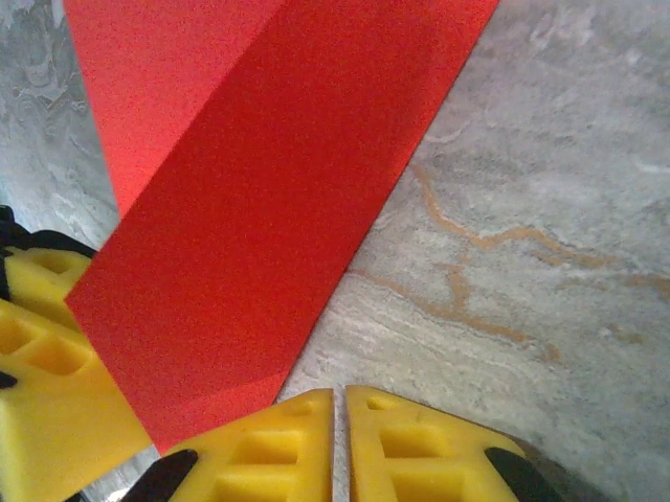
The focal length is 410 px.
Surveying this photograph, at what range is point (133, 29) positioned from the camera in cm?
12.5

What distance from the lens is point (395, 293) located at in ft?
0.26

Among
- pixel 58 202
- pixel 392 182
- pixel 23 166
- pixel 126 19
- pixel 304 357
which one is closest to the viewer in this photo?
pixel 392 182

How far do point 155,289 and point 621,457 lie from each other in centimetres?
7.5

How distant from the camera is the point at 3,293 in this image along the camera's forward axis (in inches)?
4.58

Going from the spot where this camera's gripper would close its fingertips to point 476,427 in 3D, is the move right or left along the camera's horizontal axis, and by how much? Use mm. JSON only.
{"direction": "right", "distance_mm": 23}

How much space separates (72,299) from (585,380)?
0.249 ft

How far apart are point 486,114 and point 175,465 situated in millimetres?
71

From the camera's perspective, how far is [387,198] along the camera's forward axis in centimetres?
7.7

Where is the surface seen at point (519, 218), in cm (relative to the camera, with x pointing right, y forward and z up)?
(2.8, 6.2, 0.5)

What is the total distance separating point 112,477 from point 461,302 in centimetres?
26.7

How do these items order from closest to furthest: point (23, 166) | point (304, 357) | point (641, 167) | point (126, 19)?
point (641, 167)
point (304, 357)
point (126, 19)
point (23, 166)

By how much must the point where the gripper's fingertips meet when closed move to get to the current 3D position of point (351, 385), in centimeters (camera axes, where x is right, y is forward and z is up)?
(0.2, -0.2, 0.5)

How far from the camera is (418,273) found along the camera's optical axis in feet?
0.25

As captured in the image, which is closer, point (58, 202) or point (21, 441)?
point (21, 441)

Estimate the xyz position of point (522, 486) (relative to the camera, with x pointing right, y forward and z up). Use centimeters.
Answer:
(2.5, 5.4, -3.2)

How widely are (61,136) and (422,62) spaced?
0.644 feet

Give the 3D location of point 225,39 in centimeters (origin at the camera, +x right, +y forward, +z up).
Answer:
(-2.6, 9.6, 5.0)

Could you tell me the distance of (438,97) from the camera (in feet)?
0.21

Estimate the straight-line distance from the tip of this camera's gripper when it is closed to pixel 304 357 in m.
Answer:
0.02

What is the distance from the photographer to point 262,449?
0.238 ft

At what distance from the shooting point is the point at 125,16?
0.13 m

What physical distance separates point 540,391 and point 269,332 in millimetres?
53

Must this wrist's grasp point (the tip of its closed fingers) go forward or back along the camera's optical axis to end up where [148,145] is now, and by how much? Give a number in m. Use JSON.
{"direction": "forward", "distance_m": 0.040}

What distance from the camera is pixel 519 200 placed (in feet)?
0.20

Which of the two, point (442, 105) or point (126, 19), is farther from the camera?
point (126, 19)

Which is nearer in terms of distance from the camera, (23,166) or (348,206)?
(348,206)
